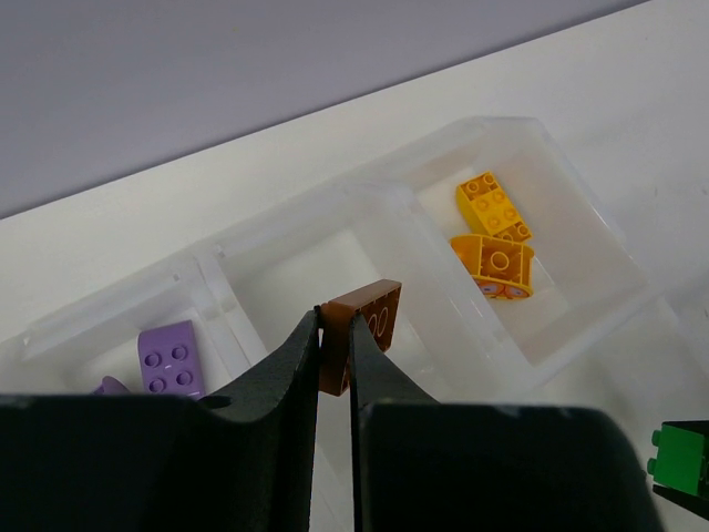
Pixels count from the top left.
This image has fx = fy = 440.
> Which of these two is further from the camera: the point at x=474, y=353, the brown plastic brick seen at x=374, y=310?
point at x=474, y=353
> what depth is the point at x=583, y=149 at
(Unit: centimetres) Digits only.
39
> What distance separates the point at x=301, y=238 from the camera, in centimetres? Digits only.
30
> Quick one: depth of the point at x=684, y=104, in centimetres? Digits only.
43
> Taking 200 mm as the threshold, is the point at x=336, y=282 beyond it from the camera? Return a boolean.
True
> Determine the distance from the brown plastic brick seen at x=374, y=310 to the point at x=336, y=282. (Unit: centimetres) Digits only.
16
